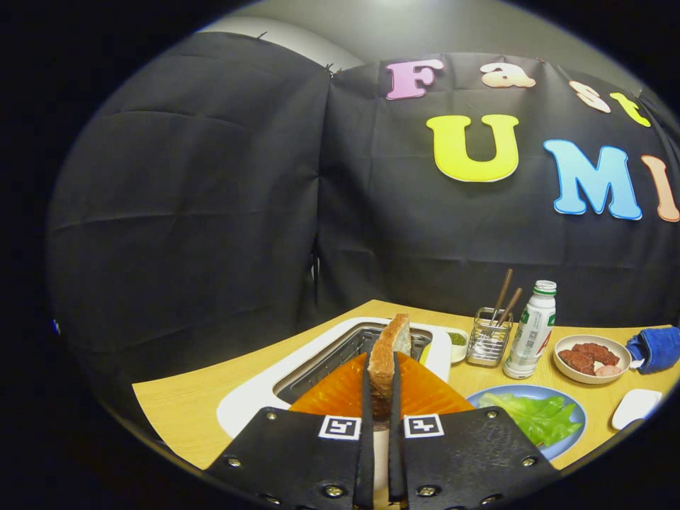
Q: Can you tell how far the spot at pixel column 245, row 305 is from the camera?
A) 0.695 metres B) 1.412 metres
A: A
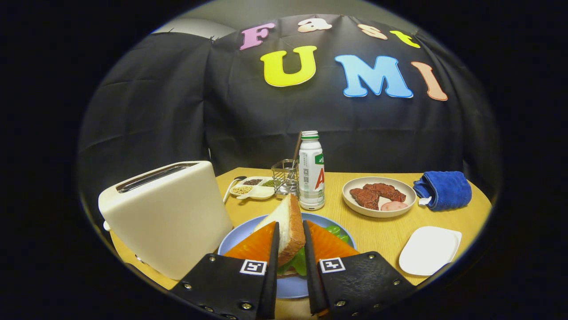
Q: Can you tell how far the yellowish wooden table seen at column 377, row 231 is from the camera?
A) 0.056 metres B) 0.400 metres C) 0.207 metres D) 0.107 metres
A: C
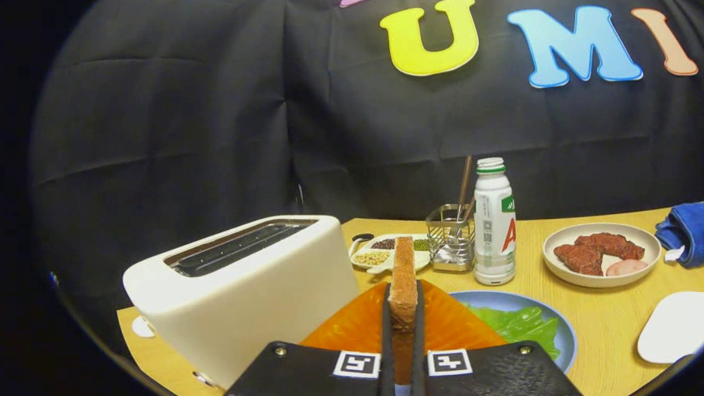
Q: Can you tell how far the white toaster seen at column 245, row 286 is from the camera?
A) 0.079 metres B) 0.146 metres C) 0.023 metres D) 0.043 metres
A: B
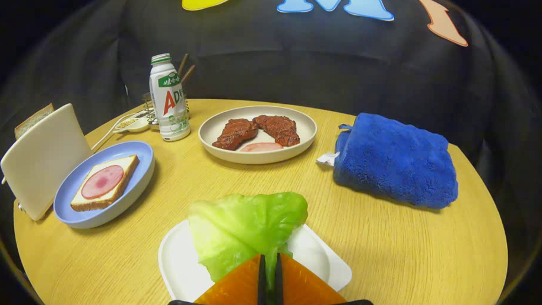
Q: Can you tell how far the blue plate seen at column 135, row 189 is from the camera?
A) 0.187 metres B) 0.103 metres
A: A
